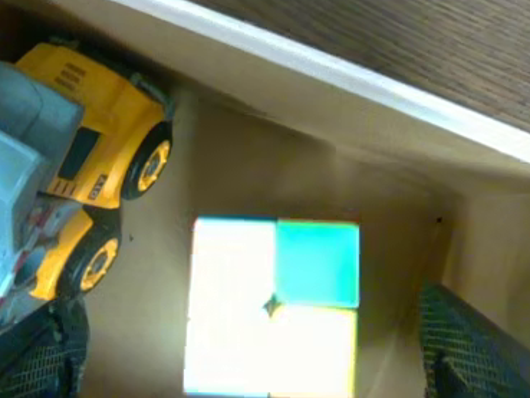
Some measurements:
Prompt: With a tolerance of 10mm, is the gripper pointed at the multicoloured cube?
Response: No

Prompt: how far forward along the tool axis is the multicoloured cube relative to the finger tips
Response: Looking down the gripper's axis, the fingertips are behind the multicoloured cube by 39mm.

